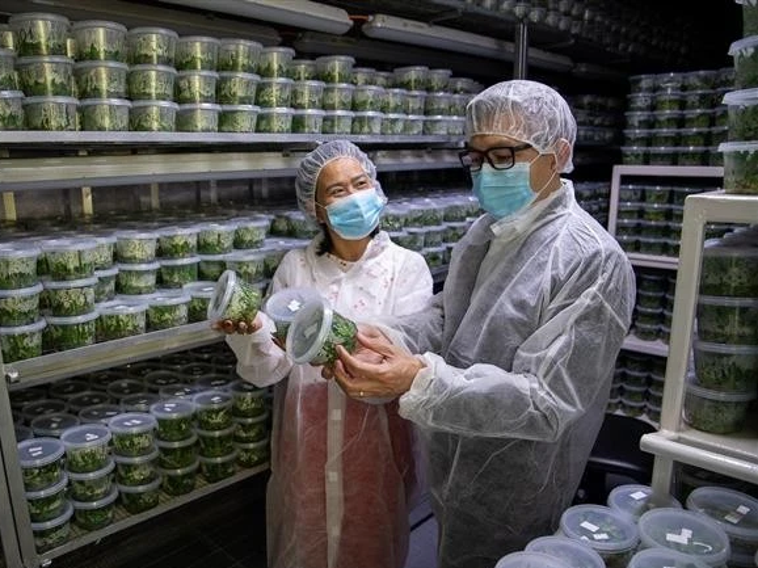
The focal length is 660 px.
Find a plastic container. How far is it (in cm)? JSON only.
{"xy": [602, 533], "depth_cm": 97.6}
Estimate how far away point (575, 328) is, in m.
1.05
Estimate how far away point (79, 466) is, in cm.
139.7
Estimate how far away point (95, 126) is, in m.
1.31
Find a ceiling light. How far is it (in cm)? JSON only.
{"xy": [457, 41], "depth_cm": 204.8}
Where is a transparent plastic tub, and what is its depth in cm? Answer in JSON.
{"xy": [686, 534], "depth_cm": 94.5}
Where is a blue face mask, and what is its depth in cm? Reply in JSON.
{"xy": [504, 189], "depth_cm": 119.4}
